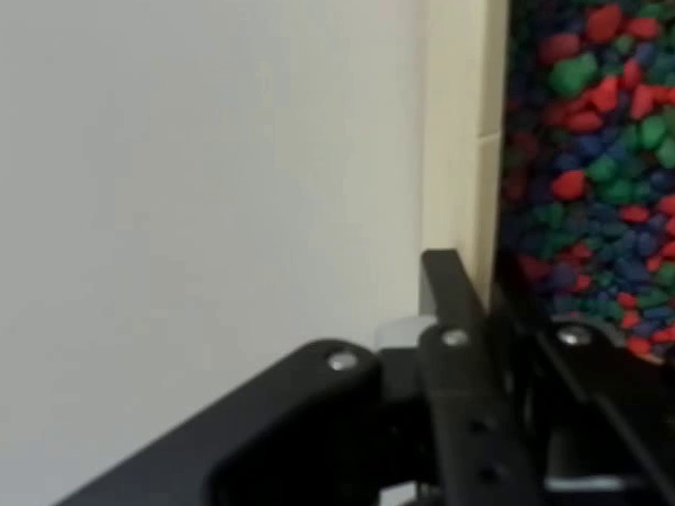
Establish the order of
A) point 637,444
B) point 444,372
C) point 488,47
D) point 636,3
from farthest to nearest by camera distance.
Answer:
point 636,3 > point 488,47 > point 444,372 > point 637,444

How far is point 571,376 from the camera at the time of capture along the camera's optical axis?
0.388ft

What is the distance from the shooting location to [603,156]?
207 millimetres

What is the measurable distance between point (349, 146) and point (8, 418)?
0.398ft

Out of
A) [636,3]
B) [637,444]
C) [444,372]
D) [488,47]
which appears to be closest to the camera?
[637,444]

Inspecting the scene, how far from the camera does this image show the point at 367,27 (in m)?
0.20

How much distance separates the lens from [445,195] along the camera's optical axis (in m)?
0.18

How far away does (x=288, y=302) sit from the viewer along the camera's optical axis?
22.3cm

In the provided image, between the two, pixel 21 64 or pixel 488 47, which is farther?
pixel 21 64

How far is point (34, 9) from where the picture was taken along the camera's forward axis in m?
0.20

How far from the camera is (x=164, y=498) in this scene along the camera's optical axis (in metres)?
0.09

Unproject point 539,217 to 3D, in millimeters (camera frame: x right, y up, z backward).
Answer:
(53, 10, -212)

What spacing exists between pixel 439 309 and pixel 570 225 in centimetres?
8.5

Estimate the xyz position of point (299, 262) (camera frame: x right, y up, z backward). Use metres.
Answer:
(-0.010, -0.002, -0.220)

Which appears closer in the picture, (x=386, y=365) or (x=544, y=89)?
(x=386, y=365)

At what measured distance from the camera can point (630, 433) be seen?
98 millimetres

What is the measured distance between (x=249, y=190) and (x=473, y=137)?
7.8 cm

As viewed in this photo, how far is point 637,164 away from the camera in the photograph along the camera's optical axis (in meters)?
0.21

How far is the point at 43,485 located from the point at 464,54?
0.17 m

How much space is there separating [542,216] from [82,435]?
0.14 m

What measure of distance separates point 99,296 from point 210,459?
5.06 inches

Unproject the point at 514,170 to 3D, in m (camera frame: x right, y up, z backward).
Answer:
(0.046, 0.022, -0.207)

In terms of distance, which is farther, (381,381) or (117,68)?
(117,68)
